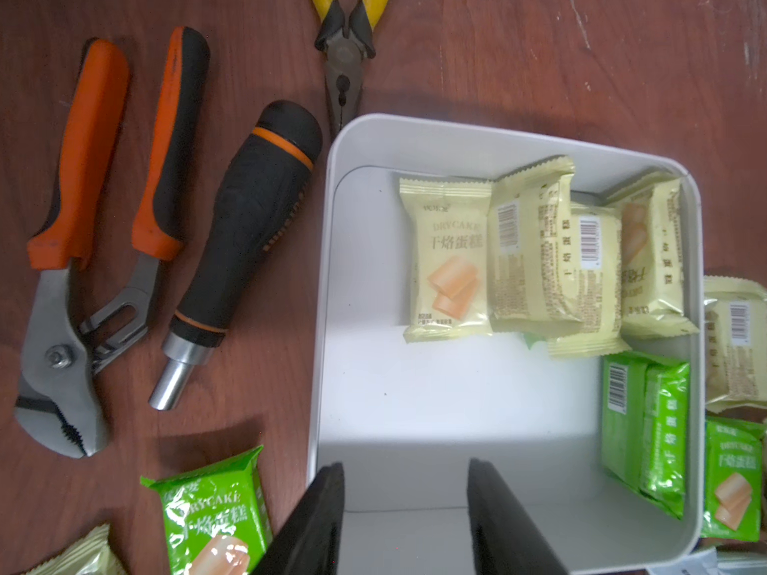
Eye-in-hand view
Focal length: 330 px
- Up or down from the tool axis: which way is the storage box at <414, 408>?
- Down.
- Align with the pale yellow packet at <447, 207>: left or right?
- Right.
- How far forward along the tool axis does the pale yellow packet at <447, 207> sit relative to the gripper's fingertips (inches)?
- Roughly 5.1 inches.
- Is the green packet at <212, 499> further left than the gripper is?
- Yes.
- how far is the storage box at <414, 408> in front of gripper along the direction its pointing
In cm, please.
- Roughly 8.2 centimeters.
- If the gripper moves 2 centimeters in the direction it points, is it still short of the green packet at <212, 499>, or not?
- Yes.
